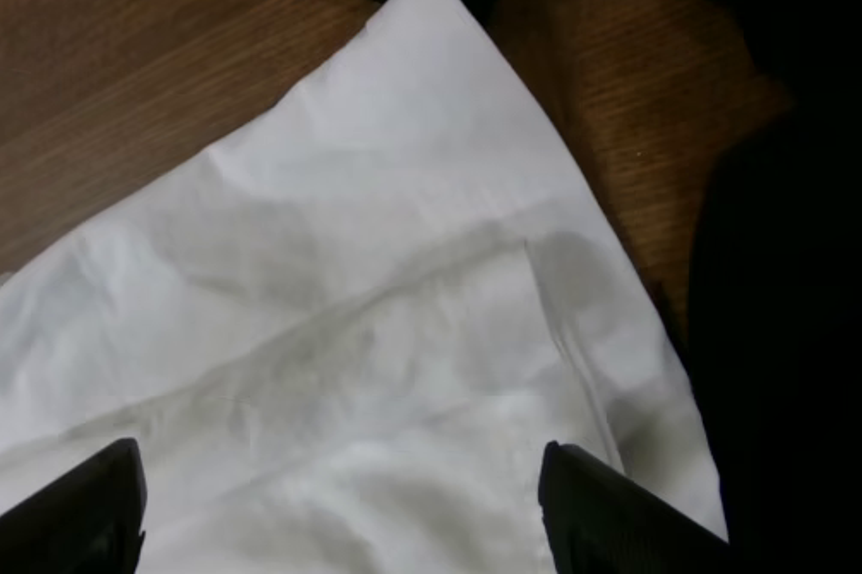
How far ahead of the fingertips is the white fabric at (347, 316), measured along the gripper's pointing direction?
In the gripper's forward direction, the gap from the tips to the white fabric at (347, 316) measures 83 mm.
